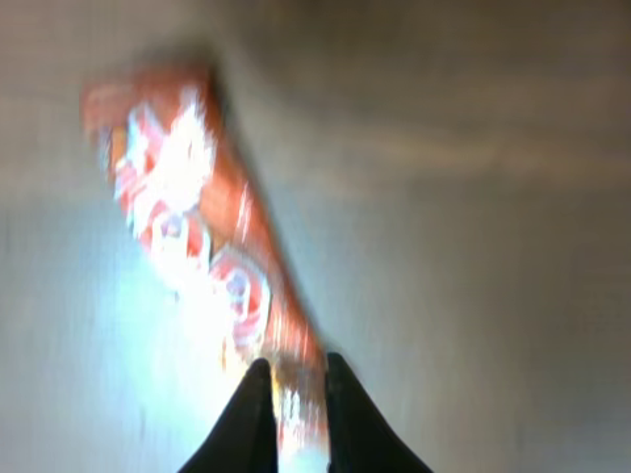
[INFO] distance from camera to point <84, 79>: 14.8 centimeters
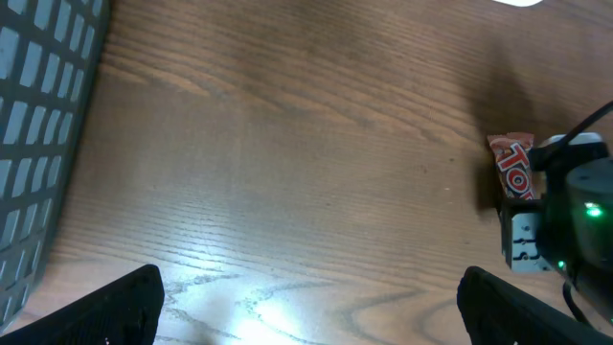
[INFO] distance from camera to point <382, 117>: 35.9 centimeters
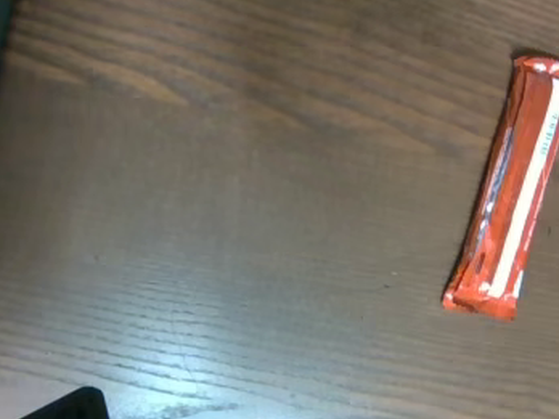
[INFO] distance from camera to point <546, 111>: 32.5 centimeters
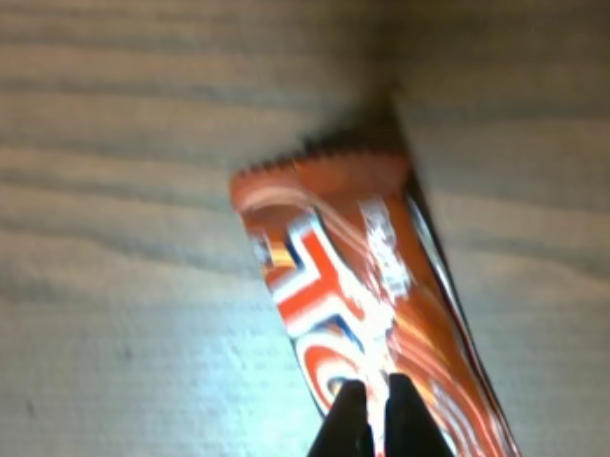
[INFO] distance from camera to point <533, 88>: 14.5 centimeters
